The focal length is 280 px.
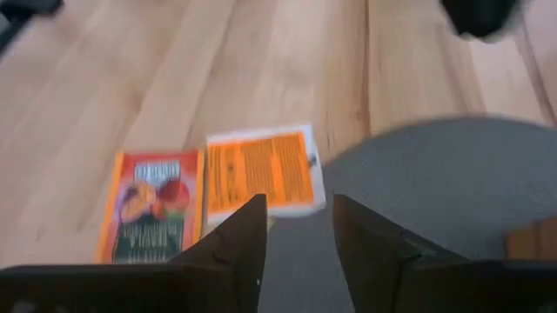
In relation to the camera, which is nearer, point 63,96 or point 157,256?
point 157,256

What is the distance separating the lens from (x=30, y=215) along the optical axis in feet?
0.609

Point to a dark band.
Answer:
[150, 238]

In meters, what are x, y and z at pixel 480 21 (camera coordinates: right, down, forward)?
(0.076, -0.051, 0.103)

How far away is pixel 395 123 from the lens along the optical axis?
0.217 meters

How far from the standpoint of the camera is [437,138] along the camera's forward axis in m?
0.209

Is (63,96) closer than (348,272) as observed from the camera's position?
No

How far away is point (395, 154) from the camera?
8.00 inches

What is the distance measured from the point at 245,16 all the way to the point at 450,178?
0.233 m

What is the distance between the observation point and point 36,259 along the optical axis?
17.2 centimetres

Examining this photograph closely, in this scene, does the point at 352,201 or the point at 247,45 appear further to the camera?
the point at 247,45

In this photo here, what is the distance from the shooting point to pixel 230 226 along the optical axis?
0.076 m

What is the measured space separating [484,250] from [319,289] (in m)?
0.104

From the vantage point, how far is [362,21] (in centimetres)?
27.5

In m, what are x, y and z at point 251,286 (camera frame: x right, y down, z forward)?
(-0.006, 0.032, 0.071)

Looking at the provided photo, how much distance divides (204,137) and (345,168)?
4.15 inches

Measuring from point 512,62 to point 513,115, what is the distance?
2.46 inches

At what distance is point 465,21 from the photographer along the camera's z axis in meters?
0.109
